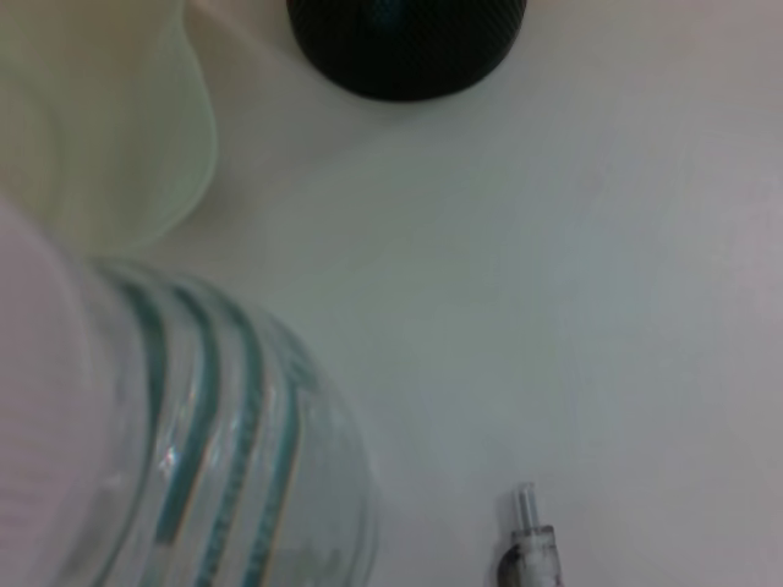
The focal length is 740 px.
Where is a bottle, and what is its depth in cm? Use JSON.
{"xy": [387, 49], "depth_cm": 22.3}
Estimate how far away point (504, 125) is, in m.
0.239
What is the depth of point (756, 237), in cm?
22.5
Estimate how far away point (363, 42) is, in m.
0.222
